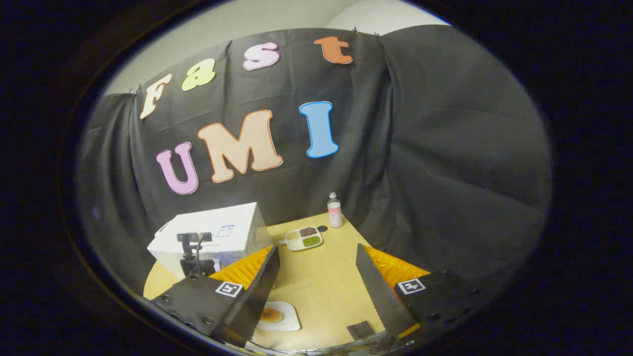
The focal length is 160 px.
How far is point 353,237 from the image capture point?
0.636 meters

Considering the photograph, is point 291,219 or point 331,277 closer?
point 331,277

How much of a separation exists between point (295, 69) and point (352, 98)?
0.343 meters

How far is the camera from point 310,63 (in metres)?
0.587

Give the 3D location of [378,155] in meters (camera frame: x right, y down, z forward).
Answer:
(0.346, -0.170, 0.831)

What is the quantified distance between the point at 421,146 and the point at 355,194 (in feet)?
1.540

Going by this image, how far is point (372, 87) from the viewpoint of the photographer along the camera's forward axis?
2.197 ft

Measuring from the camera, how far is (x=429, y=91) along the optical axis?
1.519 feet

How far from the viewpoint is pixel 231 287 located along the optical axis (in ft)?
0.215

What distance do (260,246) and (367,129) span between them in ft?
2.542

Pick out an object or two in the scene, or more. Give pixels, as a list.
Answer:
- white square plate (278,316)

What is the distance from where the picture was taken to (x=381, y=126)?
77.0 cm

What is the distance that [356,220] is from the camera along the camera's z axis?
3.163ft

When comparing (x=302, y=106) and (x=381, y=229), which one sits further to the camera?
(x=381, y=229)

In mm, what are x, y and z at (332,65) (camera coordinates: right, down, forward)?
(79, -703, 612)

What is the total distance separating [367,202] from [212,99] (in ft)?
3.591

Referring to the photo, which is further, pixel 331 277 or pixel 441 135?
pixel 441 135

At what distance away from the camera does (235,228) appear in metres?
0.406
